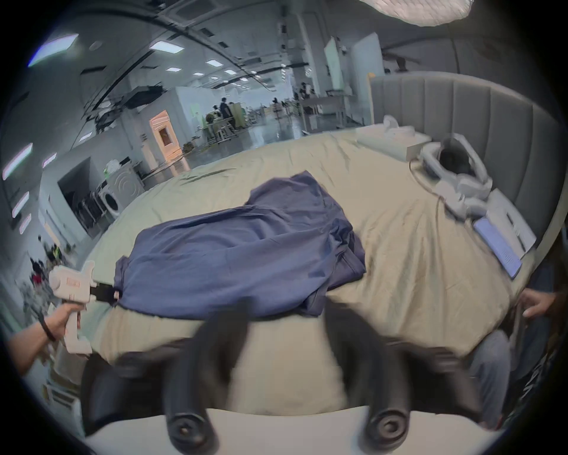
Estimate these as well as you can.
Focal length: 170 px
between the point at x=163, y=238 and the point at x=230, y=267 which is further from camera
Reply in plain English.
Between the point at x=230, y=267 and the point at x=163, y=238, the one that lies farther from the camera is the point at x=163, y=238.
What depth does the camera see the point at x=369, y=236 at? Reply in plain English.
The point at x=369, y=236 has a depth from the camera of 288 millimetres.
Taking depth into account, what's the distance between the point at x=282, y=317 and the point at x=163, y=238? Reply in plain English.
Between the point at x=282, y=317 and the point at x=163, y=238, the distance is 429 millimetres.
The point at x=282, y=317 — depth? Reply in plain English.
The point at x=282, y=317 is at a depth of 215 millimetres.
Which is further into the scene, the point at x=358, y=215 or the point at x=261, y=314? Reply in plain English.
From the camera's viewpoint, the farther of the point at x=358, y=215 and the point at x=261, y=314 is the point at x=358, y=215.
